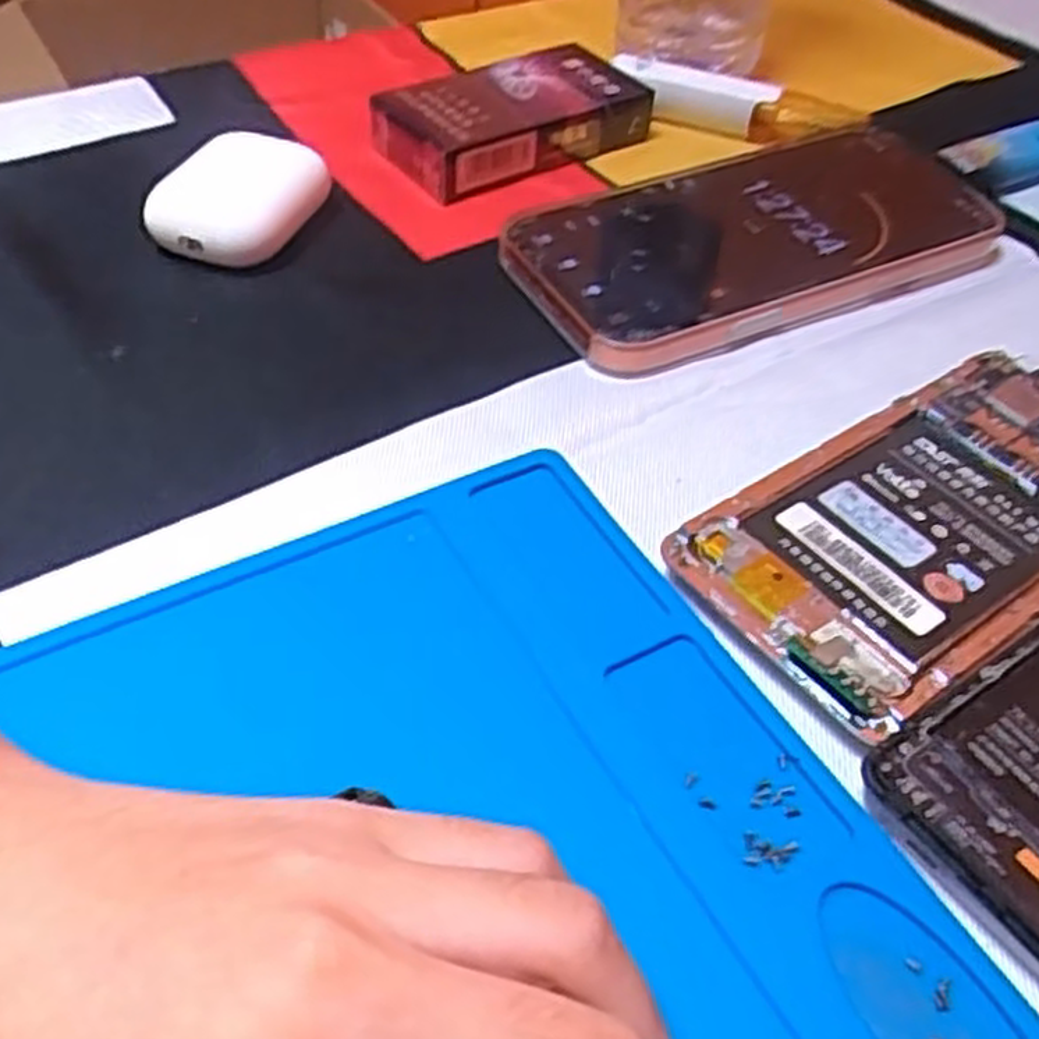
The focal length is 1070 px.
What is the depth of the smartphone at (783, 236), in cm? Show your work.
Edges: (541, 309), (980, 191)
Physical size across the view ≈ 15.6 cm
Apparent size = √((980 - 541)² + (309 - 191)²) = 455 px
Distance from the camera = focal length × physical size / apparent size = 1070 × 15.6 / 455 = 36.7 cm
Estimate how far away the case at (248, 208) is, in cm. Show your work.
Edges: (145, 198), (327, 198)
Physical size across the view ≈ 6.1 cm
Apparent size = 327 - 145 = 182 px
Distance from the camera = focal length × physical size / apparent size = 1070 × 6.1 / 182 = 35.9 cm
